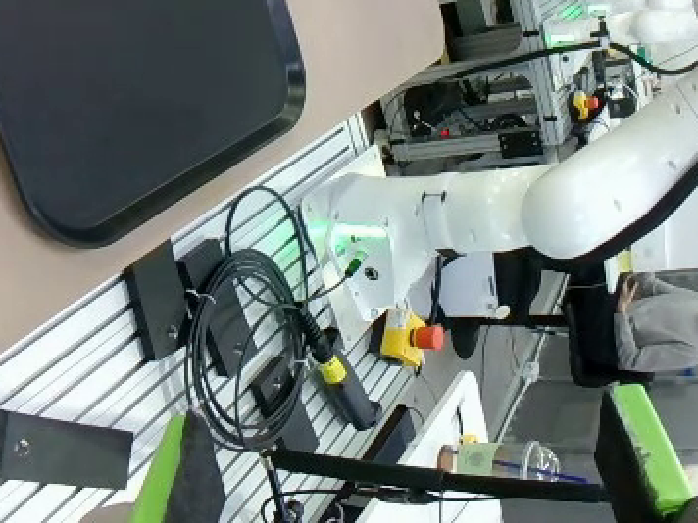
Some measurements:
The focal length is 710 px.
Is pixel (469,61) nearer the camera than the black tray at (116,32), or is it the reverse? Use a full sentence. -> In the depth comparison of pixel (469,61) and the black tray at (116,32), the closer one is the black tray at (116,32).
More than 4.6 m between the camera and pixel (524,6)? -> No
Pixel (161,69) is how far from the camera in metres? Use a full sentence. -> The camera is separated from pixel (161,69) by 0.53 m.
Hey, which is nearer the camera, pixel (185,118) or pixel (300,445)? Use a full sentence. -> Of the two, pixel (185,118) and pixel (300,445), the one nearest the camera is pixel (185,118).
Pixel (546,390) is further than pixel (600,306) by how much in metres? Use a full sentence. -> Measured from the camera, pixel (546,390) sits behind pixel (600,306) by 1.25 m.
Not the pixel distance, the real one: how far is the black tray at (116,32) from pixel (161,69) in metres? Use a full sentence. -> Between the black tray at (116,32) and pixel (161,69), the distance is 0.05 m.
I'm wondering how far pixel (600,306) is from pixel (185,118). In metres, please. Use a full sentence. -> The distance of pixel (185,118) from pixel (600,306) is about 2.67 m.
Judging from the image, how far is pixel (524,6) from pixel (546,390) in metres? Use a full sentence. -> A string stretched from pixel (524,6) to pixel (546,390) would measure 2.60 m.
